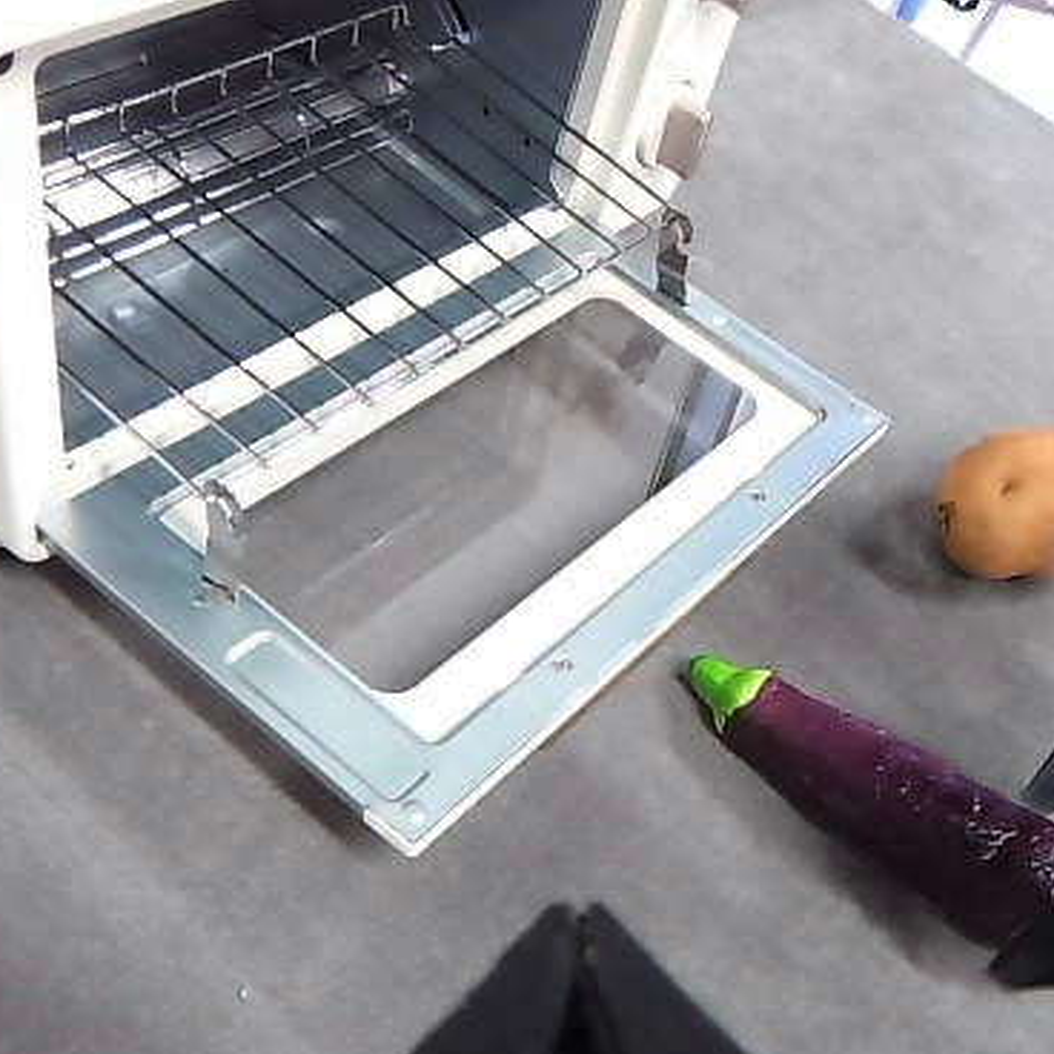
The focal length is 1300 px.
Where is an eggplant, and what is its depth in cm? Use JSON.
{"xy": [963, 843], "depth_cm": 43.6}
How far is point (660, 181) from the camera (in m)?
0.582
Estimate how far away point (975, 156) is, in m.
0.771
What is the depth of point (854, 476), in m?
0.583
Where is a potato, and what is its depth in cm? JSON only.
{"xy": [1006, 485], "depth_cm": 52.9}
